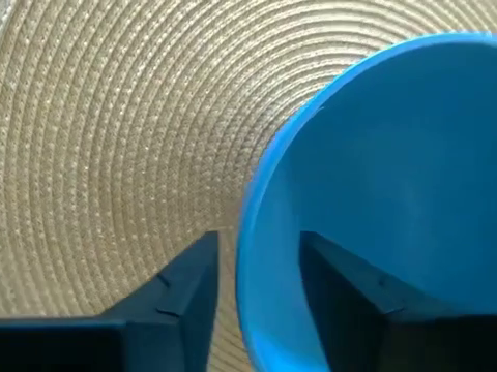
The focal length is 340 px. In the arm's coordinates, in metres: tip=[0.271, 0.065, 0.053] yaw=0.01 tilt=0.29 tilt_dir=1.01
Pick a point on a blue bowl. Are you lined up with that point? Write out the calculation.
Blue bowl: pixel (406, 168)
Spot straight below the gripper: (231, 207)
Gap right in the image ≈ 0.086 m
Gap up in the image ≈ 0.021 m
Image right, in the arm's axes = (cos(yaw), sin(yaw)) = (cos(0.01), sin(0.01)) = (1.000, 0.010)
Image up, in the arm's axes = (-sin(yaw), cos(yaw)) = (-0.010, 1.000)
Move = gap right · image right + gap up · image up = 0.086 · (1.000, 0.010) + 0.021 · (-0.010, 1.000) = (0.086, 0.022) m
New position = tip + move = (0.271, 0.065) + (0.086, 0.022) = (0.357, 0.087) m
Distance to move = √(0.086² + 0.022²) = 0.089 m
Lined up (within 0.02 m)? 0.089 ≥ 0.02, so no
